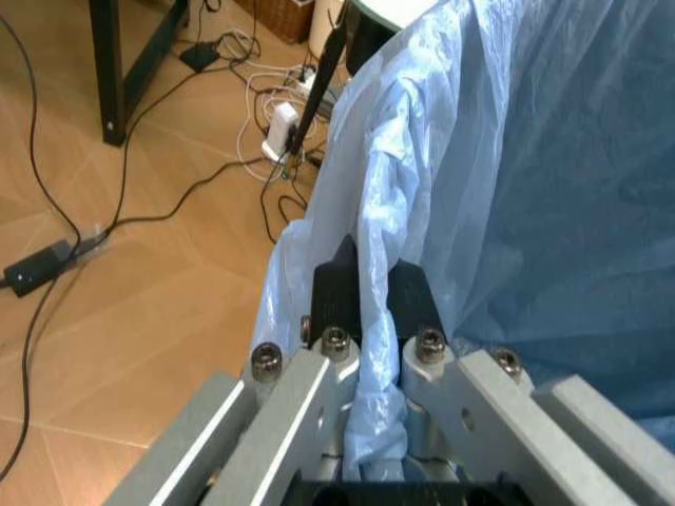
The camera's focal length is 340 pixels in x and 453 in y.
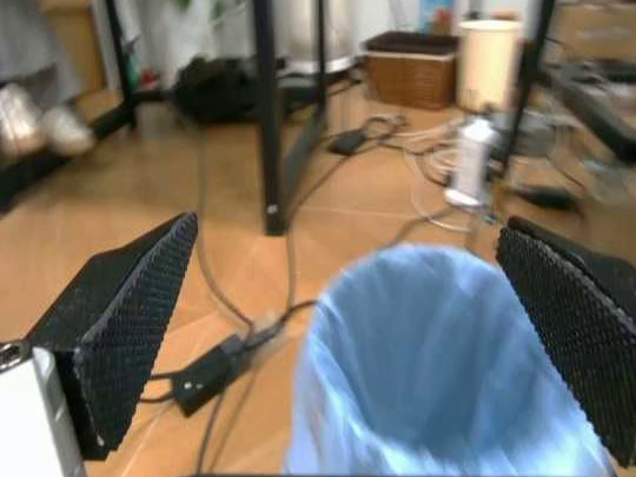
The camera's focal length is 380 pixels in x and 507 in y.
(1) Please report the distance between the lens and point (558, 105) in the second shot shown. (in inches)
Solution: 62.3 in.
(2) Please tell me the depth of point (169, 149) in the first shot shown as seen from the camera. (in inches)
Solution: 45.0 in.
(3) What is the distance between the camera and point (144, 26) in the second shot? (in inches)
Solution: 87.4 in.
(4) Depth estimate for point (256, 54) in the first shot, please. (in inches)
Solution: 64.7 in.
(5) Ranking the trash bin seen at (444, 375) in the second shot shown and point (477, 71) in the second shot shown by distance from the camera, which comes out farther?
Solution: Point (477, 71) in the second shot shown.
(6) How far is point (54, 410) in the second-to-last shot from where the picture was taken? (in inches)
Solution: 26.9 in.
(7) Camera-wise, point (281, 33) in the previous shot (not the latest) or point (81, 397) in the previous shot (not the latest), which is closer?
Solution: Point (81, 397) in the previous shot (not the latest).
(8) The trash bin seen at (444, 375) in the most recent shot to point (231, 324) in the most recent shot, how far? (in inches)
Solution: 16.9 in.
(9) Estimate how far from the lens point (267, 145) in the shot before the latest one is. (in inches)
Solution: 51.3 in.
